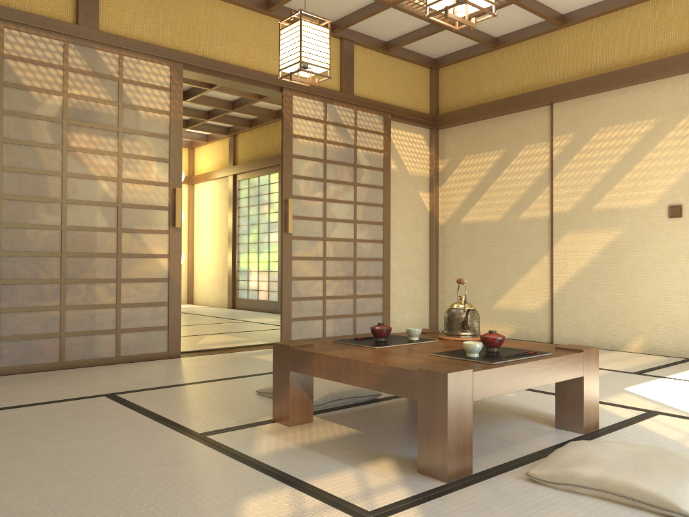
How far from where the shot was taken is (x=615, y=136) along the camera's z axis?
5.10 metres

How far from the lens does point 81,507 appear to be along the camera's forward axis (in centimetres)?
170

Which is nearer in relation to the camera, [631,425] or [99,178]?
[631,425]

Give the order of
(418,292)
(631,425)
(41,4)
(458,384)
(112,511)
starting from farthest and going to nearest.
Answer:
(418,292) → (41,4) → (631,425) → (458,384) → (112,511)

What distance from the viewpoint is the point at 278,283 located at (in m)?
8.94

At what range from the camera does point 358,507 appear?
67.3 inches

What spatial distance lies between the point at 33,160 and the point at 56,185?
0.21m

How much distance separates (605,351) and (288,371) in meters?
3.42

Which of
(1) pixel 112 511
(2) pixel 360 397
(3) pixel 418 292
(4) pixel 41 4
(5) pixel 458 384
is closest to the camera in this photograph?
(1) pixel 112 511

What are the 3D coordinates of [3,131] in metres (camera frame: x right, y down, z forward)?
(-2.18, -0.81, 3.80)

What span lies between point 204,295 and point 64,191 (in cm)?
681

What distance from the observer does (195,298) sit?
1100 cm

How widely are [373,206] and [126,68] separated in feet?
8.51

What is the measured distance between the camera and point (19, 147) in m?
3.86

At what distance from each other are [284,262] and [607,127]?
3030mm

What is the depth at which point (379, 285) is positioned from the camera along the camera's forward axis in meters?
5.94

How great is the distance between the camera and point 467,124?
6.34 meters

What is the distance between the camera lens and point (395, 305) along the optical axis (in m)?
6.24

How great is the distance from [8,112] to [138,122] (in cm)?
86

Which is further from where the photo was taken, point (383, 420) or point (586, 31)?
point (586, 31)

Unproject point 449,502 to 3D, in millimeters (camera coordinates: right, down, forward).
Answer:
(306, 714, 1746)

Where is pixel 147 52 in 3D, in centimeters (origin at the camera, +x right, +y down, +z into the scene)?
(-145, -152, 439)

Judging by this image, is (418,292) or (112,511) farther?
(418,292)
